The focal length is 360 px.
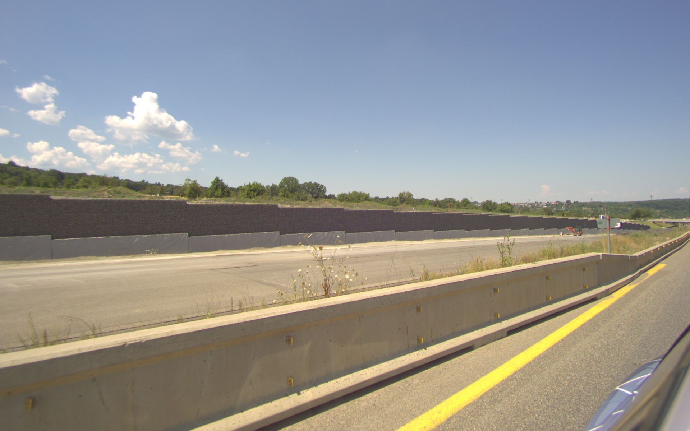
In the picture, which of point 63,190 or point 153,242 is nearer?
point 153,242

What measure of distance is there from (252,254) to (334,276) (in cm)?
1405

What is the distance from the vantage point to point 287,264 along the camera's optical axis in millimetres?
23361

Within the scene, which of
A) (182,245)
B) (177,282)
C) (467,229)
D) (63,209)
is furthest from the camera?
(467,229)

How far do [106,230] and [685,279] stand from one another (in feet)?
114

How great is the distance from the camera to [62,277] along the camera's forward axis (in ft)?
59.3

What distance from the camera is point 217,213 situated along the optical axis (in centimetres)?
3573

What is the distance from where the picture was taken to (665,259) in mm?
11925

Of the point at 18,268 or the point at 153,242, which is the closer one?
the point at 18,268

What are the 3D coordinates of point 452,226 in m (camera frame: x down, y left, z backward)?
(2.59, -20.20, -63.98)

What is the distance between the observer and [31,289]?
48.3 feet

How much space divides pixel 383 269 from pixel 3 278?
1952cm

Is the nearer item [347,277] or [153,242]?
[347,277]

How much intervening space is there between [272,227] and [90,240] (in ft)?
55.0

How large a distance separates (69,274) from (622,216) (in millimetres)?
24074

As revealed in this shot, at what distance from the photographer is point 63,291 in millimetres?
14295

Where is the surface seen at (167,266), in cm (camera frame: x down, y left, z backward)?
(330, 1070, -2207)

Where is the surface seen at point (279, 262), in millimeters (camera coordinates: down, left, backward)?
(3368, 4127, -24345)

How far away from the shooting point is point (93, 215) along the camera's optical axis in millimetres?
29024

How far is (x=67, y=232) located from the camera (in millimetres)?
27880

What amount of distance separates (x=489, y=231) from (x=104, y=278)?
6900 centimetres

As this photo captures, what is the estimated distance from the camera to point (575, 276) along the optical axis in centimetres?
609

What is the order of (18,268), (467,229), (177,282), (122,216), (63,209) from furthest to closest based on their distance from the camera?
(467,229) > (122,216) > (63,209) > (18,268) > (177,282)
